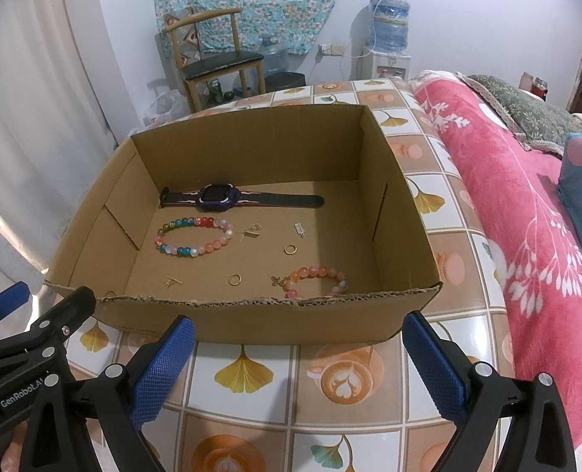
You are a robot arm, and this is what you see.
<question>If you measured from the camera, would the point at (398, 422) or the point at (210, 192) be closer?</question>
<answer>point at (398, 422)</answer>
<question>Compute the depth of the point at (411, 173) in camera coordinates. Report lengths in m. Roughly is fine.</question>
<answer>0.32</answer>
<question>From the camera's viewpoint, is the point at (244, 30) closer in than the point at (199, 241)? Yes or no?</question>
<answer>no</answer>
